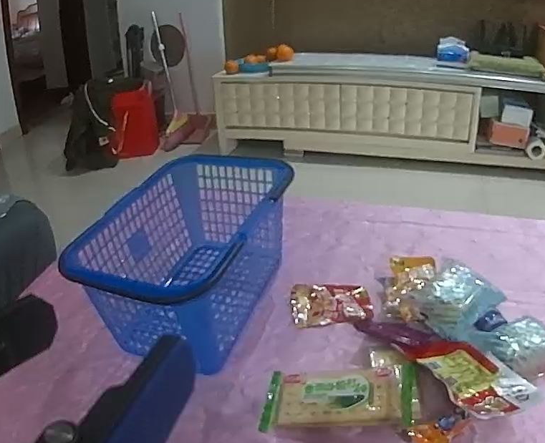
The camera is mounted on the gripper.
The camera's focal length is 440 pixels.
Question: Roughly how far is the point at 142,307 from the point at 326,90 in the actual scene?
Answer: approx. 1.52 m

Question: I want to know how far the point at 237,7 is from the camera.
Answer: approx. 2.02 m

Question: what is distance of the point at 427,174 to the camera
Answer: approx. 1.67 m

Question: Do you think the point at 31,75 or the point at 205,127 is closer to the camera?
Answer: the point at 205,127

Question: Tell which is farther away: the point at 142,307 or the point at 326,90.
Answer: the point at 326,90

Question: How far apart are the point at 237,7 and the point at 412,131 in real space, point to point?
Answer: approx. 1.09 m

